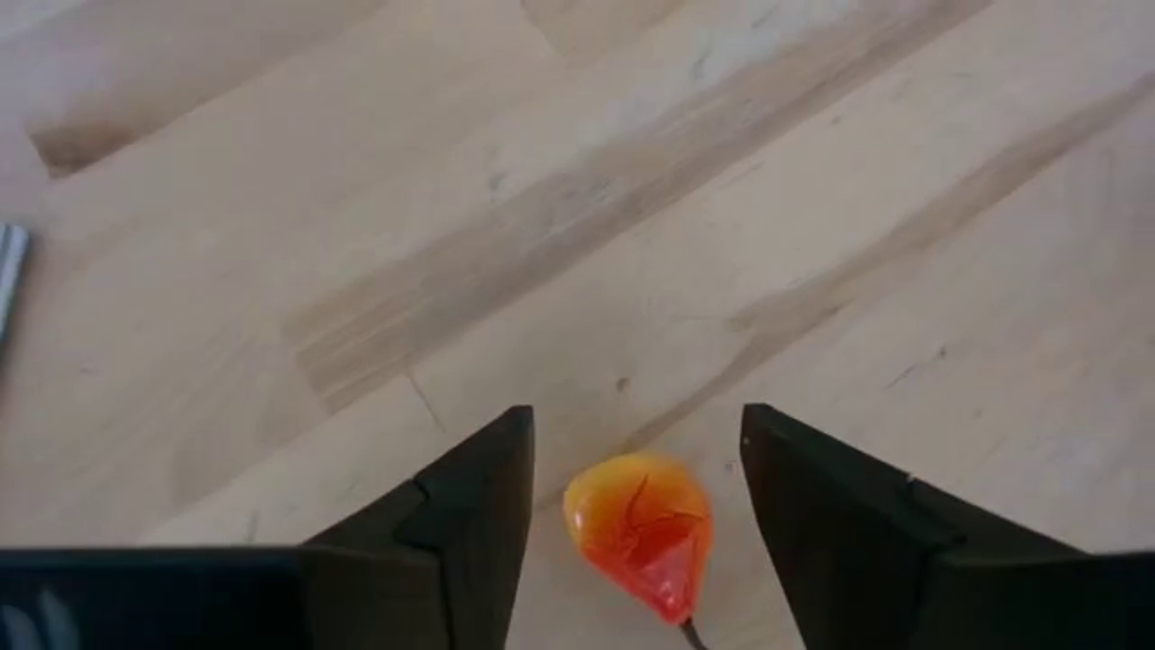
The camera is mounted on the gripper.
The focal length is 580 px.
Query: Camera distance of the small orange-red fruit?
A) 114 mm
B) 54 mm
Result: A
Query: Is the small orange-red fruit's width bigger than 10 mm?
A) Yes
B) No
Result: A
